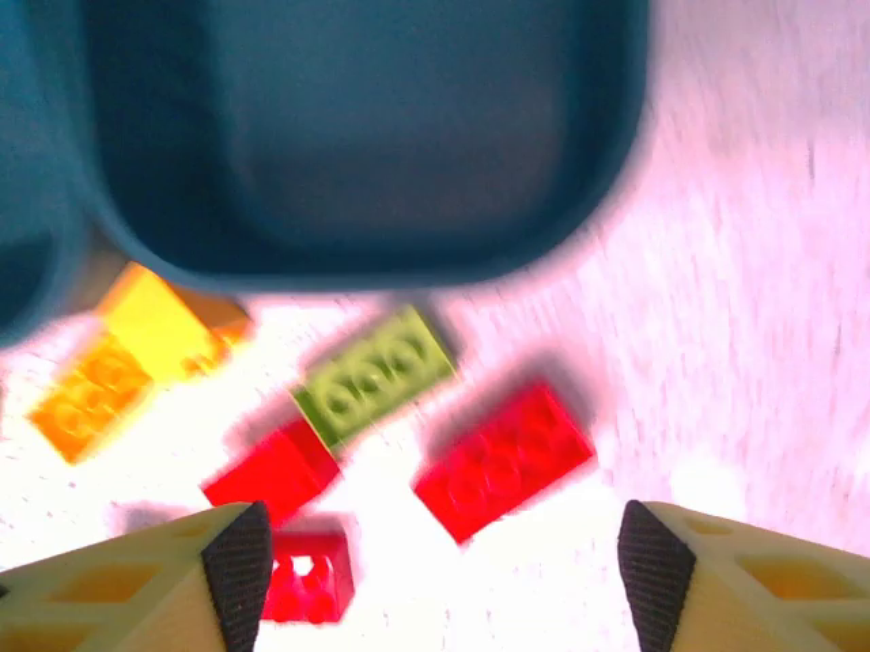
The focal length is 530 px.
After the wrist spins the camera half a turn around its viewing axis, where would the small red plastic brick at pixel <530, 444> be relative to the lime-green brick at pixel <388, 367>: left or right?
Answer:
Left.
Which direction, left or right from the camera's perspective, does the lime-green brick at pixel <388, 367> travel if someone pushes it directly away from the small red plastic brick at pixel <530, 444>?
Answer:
Left.
